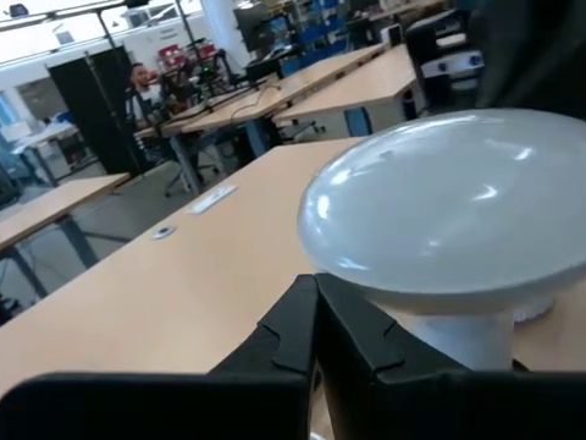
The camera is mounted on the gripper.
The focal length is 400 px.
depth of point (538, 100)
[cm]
about 15.0cm
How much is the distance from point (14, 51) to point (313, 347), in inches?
about 212.2in
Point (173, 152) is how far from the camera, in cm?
about 347.3cm
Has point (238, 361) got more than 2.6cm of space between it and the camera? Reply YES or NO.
YES
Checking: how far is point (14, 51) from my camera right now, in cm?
about 414.4cm
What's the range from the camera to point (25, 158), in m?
about 4.049m
